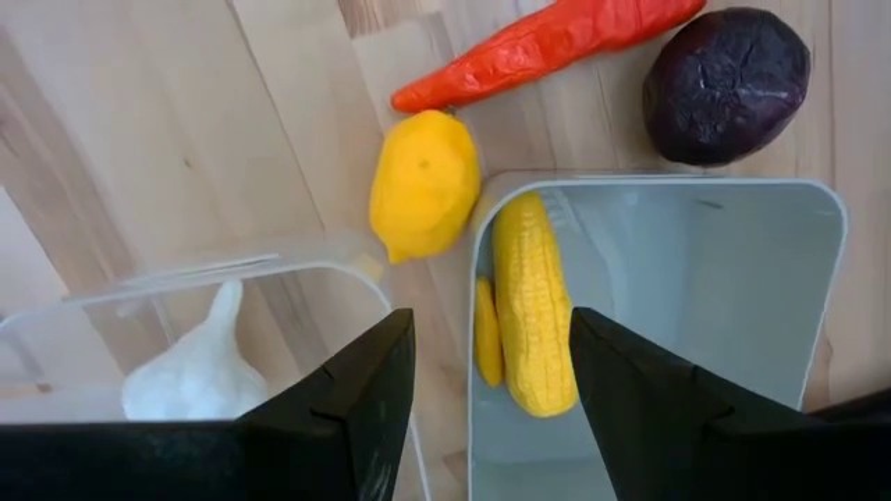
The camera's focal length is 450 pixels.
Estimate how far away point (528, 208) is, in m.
0.211
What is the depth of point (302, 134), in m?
0.214
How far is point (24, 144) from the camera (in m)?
0.205
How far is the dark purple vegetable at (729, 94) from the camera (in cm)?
18.5
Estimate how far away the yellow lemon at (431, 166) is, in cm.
19.3
